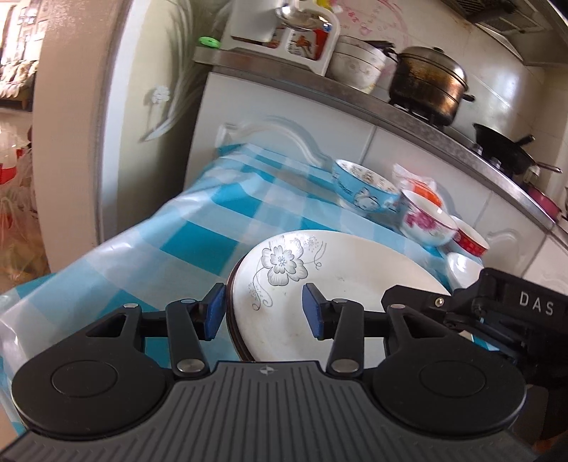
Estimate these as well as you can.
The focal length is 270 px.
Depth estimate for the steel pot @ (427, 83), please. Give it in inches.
Close to 23.3 in.
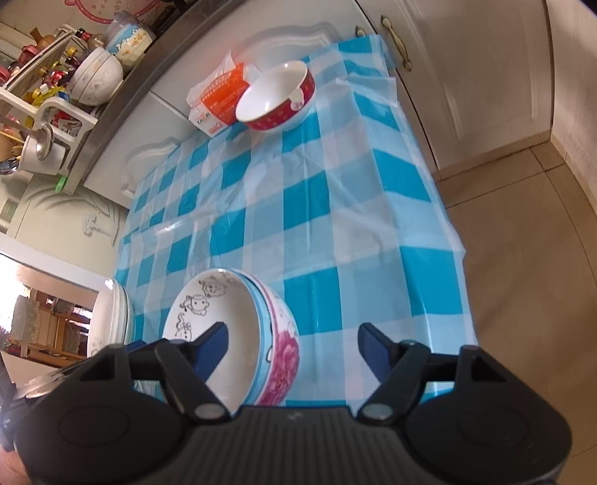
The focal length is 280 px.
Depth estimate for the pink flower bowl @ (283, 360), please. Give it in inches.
Close to 6.8 in.
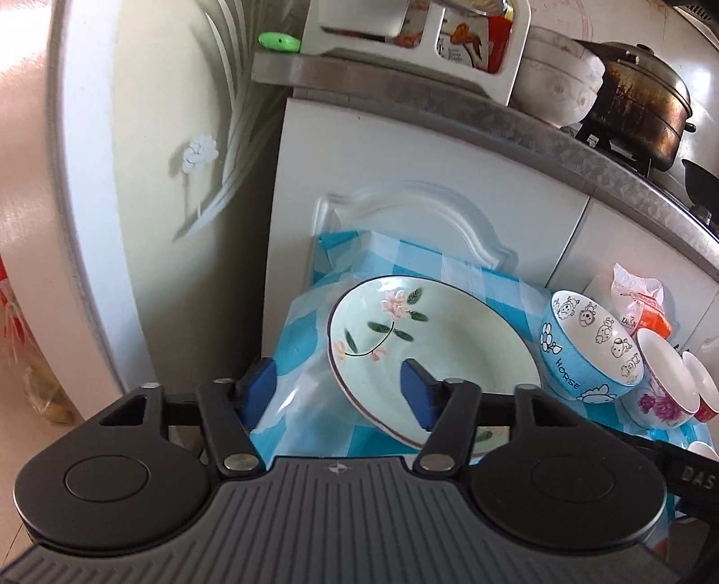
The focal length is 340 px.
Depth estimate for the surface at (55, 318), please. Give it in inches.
Close to 10.6 in.
